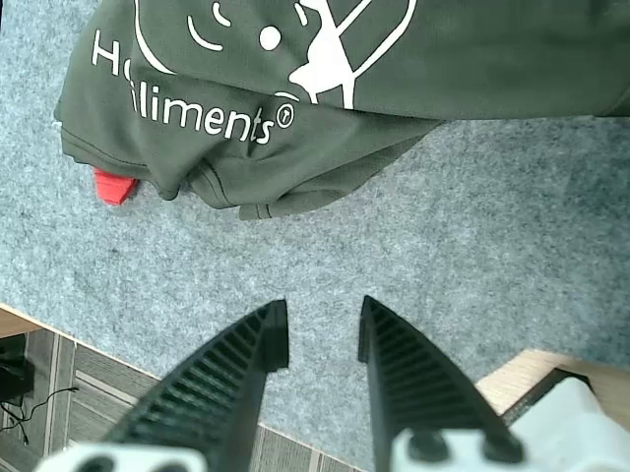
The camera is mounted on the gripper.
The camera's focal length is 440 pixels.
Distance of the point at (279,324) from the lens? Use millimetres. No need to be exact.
122

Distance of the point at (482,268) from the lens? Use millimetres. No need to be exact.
208

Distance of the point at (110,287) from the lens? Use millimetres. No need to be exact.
316

